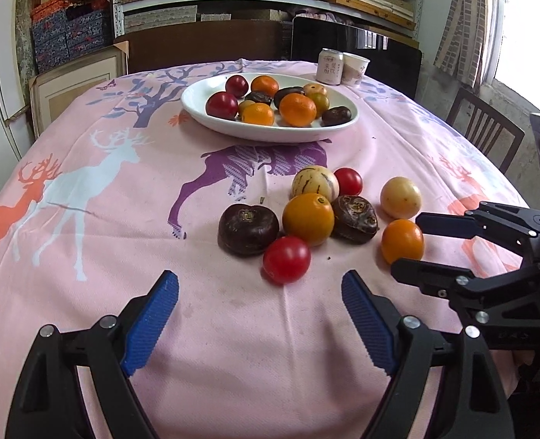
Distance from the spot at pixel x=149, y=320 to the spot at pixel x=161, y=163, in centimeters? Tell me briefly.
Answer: Just about 19.2 centimetres.
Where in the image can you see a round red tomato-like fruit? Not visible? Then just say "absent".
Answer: x=286, y=259
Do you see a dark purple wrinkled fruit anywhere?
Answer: yes
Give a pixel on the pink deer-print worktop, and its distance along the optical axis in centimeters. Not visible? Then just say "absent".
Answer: x=108, y=228, 16.2 centimetres
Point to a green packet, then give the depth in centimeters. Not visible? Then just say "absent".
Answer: absent
